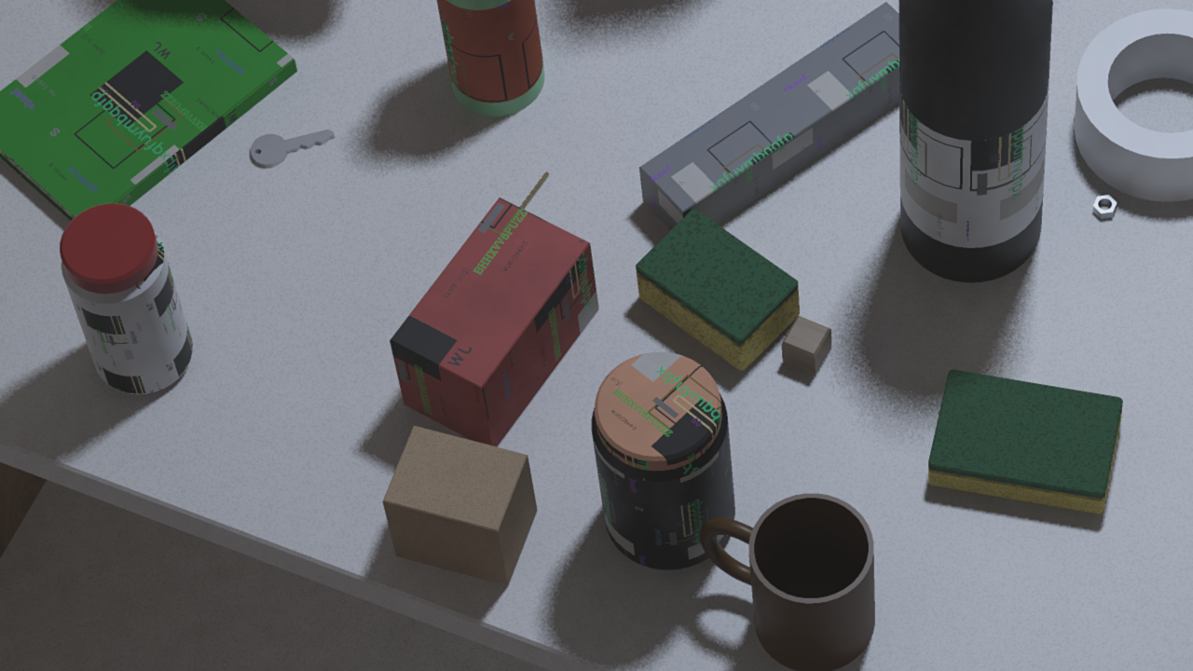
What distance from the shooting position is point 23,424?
2.334 m

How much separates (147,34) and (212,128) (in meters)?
0.087

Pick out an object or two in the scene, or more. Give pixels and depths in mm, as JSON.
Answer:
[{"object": "key", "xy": [281, 147], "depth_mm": 2426}, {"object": "block", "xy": [806, 345], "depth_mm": 2297}]

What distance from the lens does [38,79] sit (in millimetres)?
2455

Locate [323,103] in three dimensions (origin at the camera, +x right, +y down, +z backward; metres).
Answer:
(-0.177, -0.150, -2.446)

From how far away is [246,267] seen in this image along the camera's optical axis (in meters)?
2.383

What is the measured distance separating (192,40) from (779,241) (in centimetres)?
41.3

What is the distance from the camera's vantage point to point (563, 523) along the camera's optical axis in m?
2.270

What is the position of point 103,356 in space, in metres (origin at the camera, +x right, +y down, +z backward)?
(-0.300, 0.013, -2.302)

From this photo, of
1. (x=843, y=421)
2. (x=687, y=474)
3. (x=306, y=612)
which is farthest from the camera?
(x=306, y=612)

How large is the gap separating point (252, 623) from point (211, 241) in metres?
0.743

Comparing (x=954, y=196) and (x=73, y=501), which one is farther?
(x=73, y=501)

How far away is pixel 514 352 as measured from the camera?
2255mm

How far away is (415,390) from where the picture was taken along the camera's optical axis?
2.294 m

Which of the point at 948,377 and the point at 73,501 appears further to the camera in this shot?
the point at 73,501

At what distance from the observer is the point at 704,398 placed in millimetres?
2154

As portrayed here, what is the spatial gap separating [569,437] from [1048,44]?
15.02 inches

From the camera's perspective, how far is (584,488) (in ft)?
7.485
